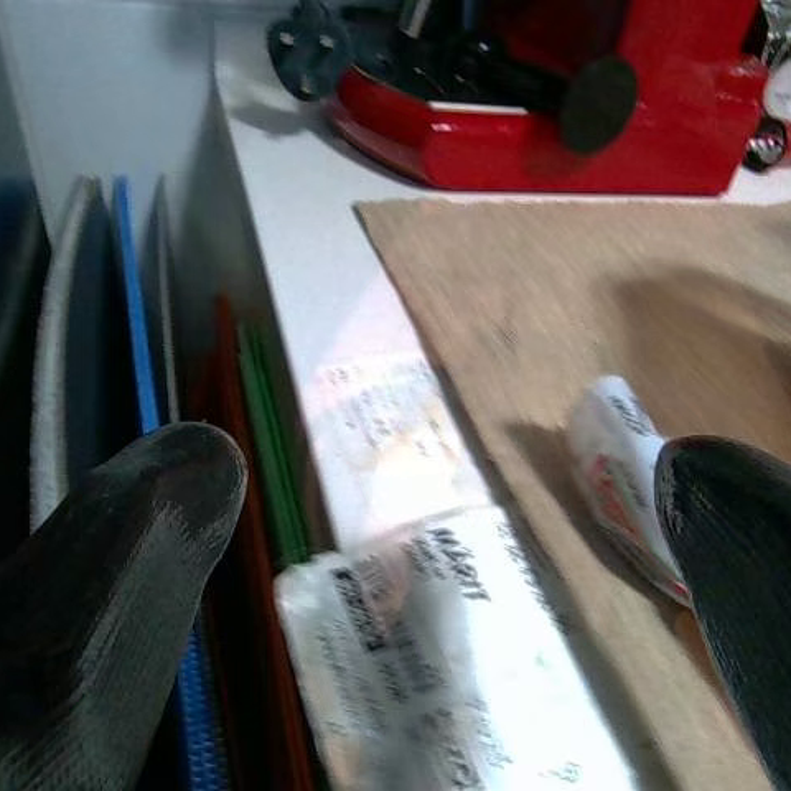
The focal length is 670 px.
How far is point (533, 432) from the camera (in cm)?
22.8
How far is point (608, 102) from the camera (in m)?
0.355
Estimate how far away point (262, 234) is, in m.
0.326
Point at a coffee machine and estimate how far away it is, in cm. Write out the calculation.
Position in the image: (468, 94)
Edge pixels: (297, 97), (760, 97)
Apparent size = 760 - 297 = 463 px
True size ~ 28.1 cm
Depth = focal length * true size / apparent size = 670 * 28.1 / 463 = 40.7 cm
